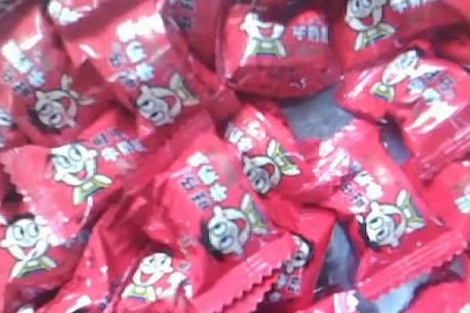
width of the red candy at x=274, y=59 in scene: 1.9 centimetres
